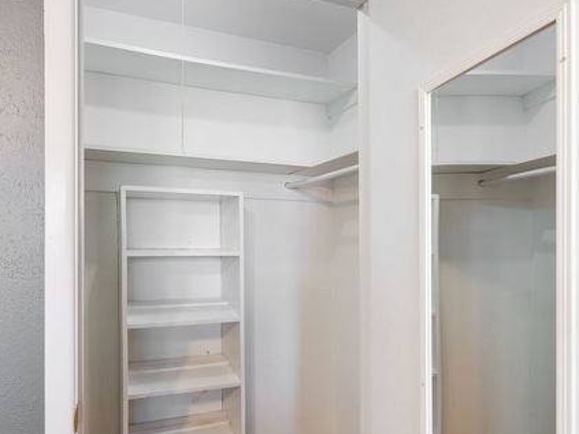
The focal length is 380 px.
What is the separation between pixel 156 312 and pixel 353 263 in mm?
1142

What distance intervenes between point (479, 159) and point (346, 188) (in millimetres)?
1516

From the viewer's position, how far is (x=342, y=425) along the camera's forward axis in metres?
2.28

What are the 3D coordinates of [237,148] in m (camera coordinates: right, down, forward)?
(-0.31, -0.39, 2.20)

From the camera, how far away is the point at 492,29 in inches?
28.7

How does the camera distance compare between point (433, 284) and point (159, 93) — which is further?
point (159, 93)

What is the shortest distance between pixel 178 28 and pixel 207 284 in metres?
1.41

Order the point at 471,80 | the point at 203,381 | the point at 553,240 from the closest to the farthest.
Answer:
1. the point at 553,240
2. the point at 471,80
3. the point at 203,381

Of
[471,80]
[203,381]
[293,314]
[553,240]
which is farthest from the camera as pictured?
[293,314]

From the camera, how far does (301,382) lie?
7.53 feet

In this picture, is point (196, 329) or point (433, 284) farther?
point (196, 329)

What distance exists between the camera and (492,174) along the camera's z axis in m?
0.81

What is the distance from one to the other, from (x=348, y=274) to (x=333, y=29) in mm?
1391

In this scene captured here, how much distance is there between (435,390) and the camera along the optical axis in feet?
2.75

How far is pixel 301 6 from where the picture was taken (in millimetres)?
1991

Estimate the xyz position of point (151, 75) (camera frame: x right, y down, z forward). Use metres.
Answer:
(-0.72, -0.72, 1.92)

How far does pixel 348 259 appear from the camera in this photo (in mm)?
2301

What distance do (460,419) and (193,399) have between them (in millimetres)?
1548

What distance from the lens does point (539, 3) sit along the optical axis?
2.14ft

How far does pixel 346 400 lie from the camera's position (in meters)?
2.26

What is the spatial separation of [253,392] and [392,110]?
70.5 inches

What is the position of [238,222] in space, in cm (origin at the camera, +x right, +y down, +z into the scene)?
(-27, 3, 190)

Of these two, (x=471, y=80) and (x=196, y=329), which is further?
(x=196, y=329)
